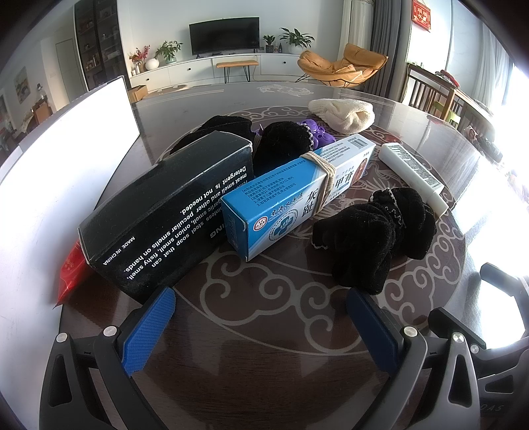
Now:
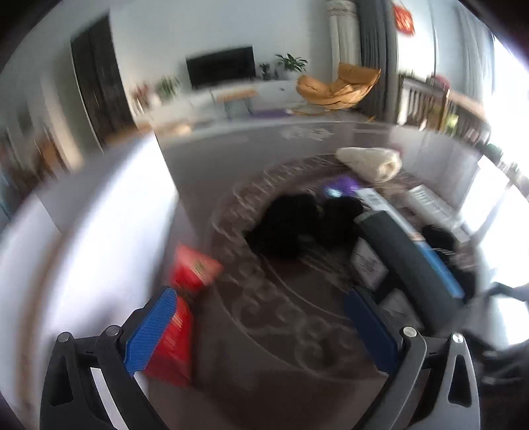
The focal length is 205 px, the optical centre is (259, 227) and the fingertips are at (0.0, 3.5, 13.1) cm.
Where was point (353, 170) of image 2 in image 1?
[323, 120]
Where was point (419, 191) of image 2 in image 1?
[396, 146]
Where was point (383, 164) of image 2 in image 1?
[354, 111]
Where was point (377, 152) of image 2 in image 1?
[350, 101]
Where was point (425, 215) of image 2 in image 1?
[400, 172]
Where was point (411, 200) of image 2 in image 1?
[384, 153]
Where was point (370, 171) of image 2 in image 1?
[339, 118]
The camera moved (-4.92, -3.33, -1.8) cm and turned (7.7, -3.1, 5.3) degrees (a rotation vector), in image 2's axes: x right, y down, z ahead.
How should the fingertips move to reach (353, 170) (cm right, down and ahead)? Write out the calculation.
Match in image 1: (323, 120)
Lens distortion: too large to triangulate
Depth by eye ≈ 25.9 cm
Right of the camera ≈ 13.3 cm
Down from the camera ≈ -8.1 cm
Offset = (right, down, depth) - fingertips = (13.3, -8.1, 25.9) - (0.0, 3.5, 13.1) = (13.3, -11.6, 12.8) cm
Would the fingertips close on that exact spot? no
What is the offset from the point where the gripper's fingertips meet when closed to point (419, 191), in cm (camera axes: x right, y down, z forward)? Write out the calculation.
Match in image 1: (396, 146)
Lens distortion: too large to triangulate
Depth by eye ≈ 20.0 cm
Right of the camera ≈ 20.8 cm
Down from the camera ≈ -4.8 cm
Offset = (right, down, depth) - fingertips = (20.8, -4.8, 20.0) - (0.0, 3.5, 13.1) = (20.8, -8.3, 6.9) cm
Would the fingertips close on that exact spot? no
